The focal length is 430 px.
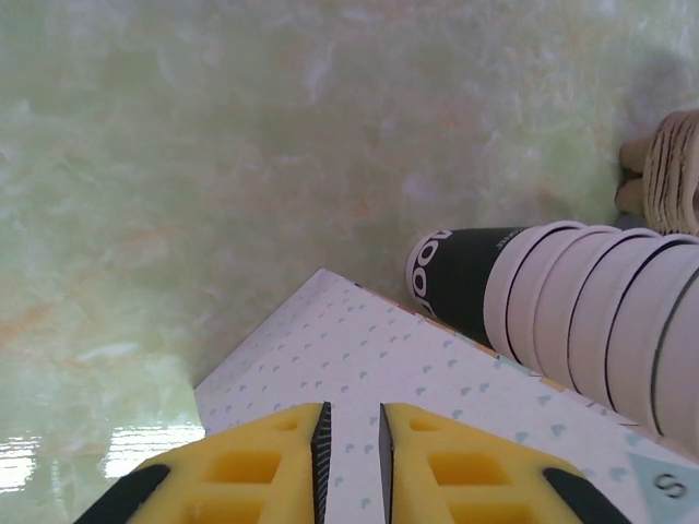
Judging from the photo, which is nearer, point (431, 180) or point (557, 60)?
point (431, 180)

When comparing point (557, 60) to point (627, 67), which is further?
point (627, 67)

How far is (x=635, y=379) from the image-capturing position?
0.518 feet

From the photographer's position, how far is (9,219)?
0.211 m

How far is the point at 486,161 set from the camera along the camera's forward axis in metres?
0.333

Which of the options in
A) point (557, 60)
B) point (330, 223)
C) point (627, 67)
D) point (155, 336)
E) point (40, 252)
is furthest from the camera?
point (627, 67)

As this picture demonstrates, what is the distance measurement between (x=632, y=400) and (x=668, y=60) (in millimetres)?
403

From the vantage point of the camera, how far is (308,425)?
0.077m

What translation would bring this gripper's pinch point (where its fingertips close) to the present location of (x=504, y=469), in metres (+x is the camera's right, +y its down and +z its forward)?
(0.022, 0.001, -0.033)

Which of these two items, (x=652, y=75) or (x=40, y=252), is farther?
(x=652, y=75)

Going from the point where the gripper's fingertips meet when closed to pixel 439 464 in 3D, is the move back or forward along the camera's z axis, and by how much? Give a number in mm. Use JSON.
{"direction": "back", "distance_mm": 25}

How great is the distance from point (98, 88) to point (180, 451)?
21.9cm

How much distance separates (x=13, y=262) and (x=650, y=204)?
449 millimetres

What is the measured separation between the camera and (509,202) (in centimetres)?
34.9

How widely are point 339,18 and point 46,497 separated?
32.8 cm

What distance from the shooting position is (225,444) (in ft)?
0.230

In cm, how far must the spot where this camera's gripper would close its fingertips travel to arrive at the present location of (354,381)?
8.0

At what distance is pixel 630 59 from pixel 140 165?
0.422 meters

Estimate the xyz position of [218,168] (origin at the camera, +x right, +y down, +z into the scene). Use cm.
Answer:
(-7.6, -5.4, 25.0)

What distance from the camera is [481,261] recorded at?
245mm

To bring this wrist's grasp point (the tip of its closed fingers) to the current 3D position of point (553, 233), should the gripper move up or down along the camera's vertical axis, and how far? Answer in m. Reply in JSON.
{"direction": "up", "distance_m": 0.045}

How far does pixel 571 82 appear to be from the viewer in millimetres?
361

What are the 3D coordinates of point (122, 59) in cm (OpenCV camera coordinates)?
(-11.8, -10.6, 22.2)

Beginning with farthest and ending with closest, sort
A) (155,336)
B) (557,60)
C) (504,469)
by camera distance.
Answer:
(557,60) > (155,336) > (504,469)

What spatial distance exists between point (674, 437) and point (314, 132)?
233mm

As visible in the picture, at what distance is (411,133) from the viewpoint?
0.302 m

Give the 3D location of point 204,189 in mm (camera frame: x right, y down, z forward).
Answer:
(-84, -42, 248)
